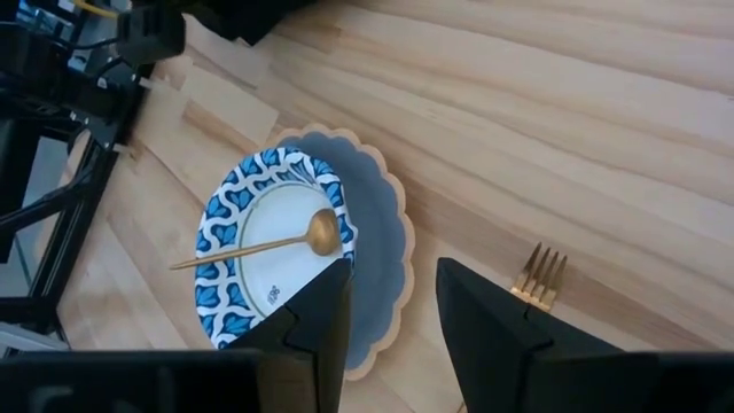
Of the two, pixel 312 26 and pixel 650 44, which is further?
pixel 312 26

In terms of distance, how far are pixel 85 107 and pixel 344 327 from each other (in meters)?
0.606

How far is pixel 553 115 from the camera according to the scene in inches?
9.28

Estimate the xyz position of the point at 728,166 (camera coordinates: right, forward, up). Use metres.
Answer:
(0.183, 0.186, 0.022)

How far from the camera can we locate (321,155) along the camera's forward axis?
0.318 meters

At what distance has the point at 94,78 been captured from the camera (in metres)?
0.530

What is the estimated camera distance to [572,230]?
0.719ft

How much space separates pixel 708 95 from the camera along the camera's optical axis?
0.641 ft

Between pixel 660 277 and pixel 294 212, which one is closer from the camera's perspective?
pixel 660 277

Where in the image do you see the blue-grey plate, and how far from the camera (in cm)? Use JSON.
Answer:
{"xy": [383, 271], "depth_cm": 27.7}

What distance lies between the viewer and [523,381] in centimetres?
6.3

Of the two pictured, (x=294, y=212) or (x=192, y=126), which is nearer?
(x=294, y=212)

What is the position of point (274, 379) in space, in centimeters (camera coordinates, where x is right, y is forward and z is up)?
(-0.9, 3.9, -1.8)

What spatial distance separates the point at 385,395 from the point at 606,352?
0.236 m

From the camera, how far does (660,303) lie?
0.629 feet

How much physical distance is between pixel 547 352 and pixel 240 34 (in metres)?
0.448

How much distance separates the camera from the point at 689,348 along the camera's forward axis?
0.600ft

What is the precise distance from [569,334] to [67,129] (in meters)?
0.978
